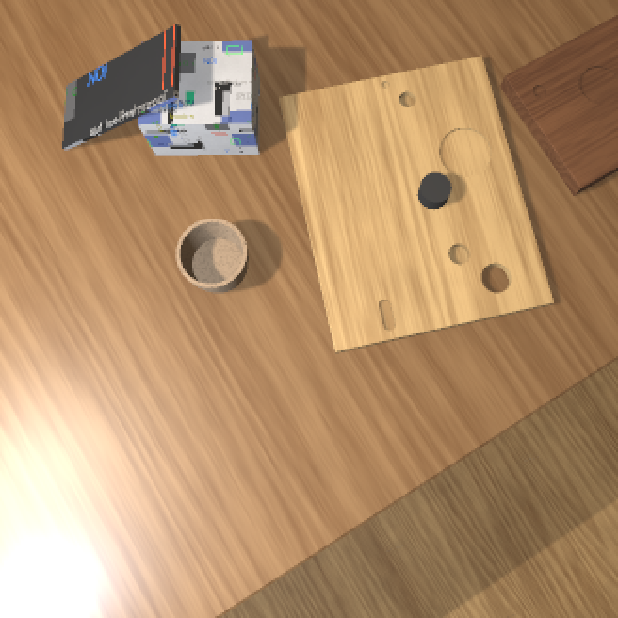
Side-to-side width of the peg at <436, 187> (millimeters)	25 millimetres
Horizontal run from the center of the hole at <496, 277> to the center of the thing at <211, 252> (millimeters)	218 millimetres
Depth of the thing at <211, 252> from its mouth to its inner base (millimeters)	38 millimetres
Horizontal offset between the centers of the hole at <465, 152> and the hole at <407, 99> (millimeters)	65 millimetres
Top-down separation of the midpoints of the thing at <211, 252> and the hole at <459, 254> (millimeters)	190 millimetres
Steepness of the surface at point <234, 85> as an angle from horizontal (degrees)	0°
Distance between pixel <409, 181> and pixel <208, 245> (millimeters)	169 millimetres
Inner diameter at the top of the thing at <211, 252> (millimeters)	47 millimetres
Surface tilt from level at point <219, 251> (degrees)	0°
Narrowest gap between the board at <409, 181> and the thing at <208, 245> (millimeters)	50 millimetres
